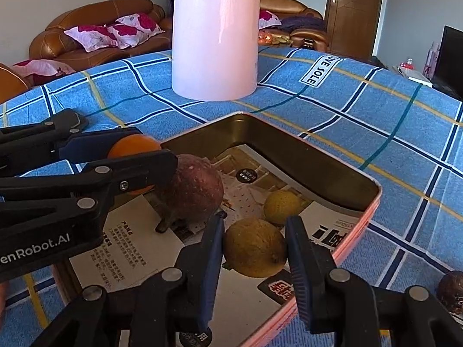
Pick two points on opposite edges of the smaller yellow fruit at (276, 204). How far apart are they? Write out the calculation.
Real span ~ 2.5 cm
Edge pixels: (266, 199), (296, 214)
Apparent span = sqrt((296 - 266)**2 + (214 - 199)**2) = 34 px
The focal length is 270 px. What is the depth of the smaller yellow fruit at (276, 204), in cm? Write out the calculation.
Distance from the camera = focal length * real span / apparent span = 270 * 2.5 / 34 = 19.9 cm
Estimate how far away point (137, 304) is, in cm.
6.2
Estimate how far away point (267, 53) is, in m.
0.494
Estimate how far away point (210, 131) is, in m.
0.234
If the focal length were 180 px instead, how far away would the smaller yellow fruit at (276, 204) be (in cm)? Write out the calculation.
Distance from the camera = focal length * real span / apparent span = 180 * 2.5 / 34 = 13.2 cm
